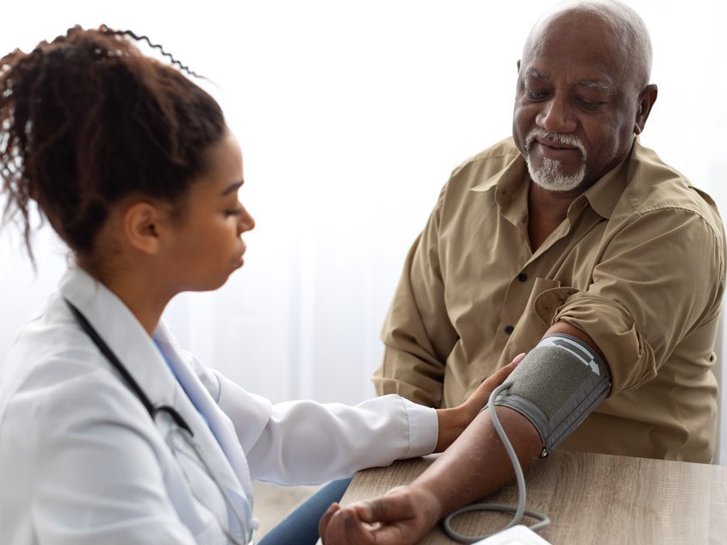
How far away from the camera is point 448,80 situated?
232 cm

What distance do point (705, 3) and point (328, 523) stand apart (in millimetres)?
1528

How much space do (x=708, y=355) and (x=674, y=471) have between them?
371 mm

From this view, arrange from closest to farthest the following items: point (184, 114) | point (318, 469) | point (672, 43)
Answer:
point (184, 114) < point (318, 469) < point (672, 43)

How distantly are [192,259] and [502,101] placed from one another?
1.40m

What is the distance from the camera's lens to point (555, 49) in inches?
61.5

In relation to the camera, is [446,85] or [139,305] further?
[446,85]

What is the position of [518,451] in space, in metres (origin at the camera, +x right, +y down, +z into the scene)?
(0.20, 0.23, 1.27)

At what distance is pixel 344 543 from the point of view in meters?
1.10

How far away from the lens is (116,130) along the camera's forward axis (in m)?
0.95

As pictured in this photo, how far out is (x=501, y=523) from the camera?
1188 mm

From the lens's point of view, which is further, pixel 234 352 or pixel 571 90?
pixel 234 352

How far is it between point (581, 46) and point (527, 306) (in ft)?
1.38

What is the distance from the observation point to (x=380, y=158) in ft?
8.02

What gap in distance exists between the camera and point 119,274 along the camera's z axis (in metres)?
1.06

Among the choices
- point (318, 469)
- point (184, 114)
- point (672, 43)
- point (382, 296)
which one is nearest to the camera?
point (184, 114)

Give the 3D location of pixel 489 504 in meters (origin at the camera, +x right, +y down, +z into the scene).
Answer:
(0.16, 0.29, 1.21)

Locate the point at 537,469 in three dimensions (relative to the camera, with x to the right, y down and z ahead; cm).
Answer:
(23, 26, 131)

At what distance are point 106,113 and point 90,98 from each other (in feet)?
0.07

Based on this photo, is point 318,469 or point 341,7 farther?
point 341,7

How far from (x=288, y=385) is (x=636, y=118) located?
1382 millimetres

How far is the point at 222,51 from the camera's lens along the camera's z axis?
244 cm

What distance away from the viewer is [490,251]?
1.71 m
